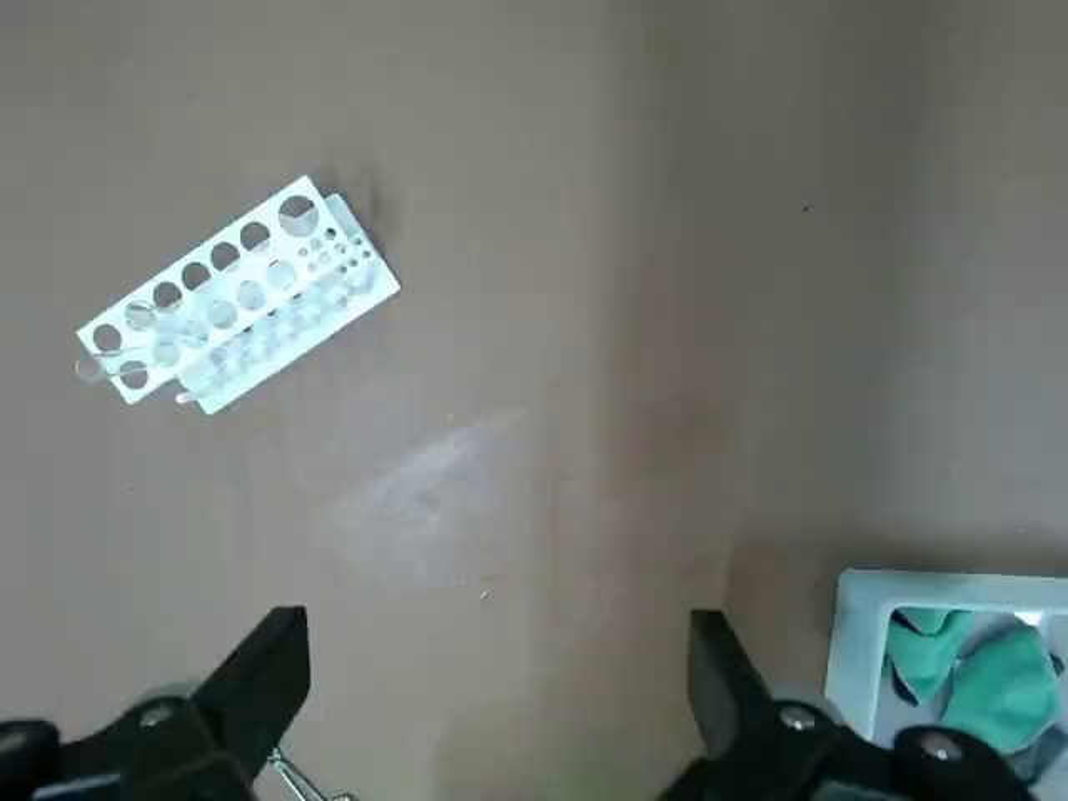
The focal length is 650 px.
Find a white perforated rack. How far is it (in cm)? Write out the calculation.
Position in the image: (231, 312)
Edge pixels: (117, 388), (359, 227)
Span in the image = √((359 - 117)² + (388 - 227)²) = 291 px
Actual span ≈ 23.7 cm
Depth = focal length × actual span / span in the image = 650 × 23.7 / 291 = 52.9 cm
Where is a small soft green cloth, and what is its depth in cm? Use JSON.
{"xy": [1007, 700], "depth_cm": 63.8}
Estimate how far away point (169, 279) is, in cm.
49.7
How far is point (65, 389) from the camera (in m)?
0.61
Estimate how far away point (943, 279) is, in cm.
59.7
